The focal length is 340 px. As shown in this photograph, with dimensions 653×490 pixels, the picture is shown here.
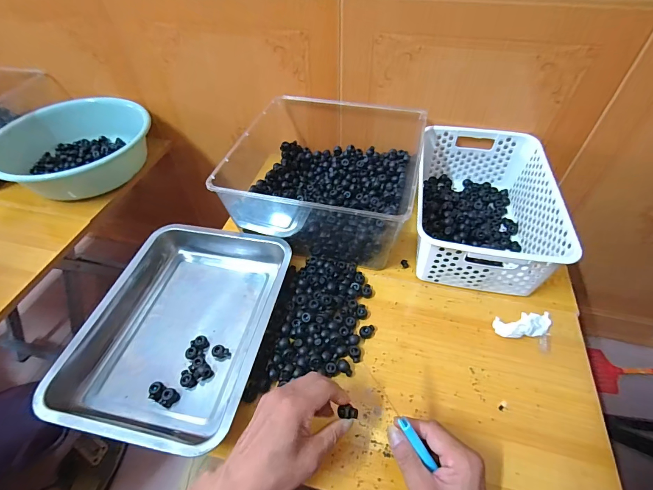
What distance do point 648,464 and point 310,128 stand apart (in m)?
1.134

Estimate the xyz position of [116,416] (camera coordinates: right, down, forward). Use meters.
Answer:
(-0.265, 0.217, 0.427)

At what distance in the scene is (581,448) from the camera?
0.390m

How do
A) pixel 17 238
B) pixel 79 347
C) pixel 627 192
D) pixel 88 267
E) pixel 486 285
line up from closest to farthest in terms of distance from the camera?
1. pixel 79 347
2. pixel 486 285
3. pixel 627 192
4. pixel 17 238
5. pixel 88 267

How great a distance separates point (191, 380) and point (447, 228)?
45.2 centimetres

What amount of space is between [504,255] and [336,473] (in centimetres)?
33.5

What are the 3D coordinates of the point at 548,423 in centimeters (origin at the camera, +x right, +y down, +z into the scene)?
(26.8, 21.5, 40.7)

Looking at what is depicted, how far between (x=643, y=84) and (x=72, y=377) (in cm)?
91.9

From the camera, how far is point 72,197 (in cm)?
70.9

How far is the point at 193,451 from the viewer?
35.7 centimetres

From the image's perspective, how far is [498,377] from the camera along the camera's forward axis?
44.2cm

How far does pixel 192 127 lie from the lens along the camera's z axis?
82.8 cm

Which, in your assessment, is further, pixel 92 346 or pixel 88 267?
pixel 88 267

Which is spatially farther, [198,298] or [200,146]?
[200,146]

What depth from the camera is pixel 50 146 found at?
31.73 inches

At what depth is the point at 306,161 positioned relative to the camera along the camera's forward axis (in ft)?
2.364

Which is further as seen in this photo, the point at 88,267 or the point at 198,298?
the point at 88,267

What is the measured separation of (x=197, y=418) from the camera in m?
0.421

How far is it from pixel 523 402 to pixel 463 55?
55.1 centimetres

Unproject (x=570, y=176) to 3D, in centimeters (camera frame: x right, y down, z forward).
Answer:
(47.5, -13.4, 65.7)

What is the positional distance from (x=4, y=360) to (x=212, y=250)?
85.3cm

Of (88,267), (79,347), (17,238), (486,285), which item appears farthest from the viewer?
(88,267)

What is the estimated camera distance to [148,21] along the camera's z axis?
0.693 m
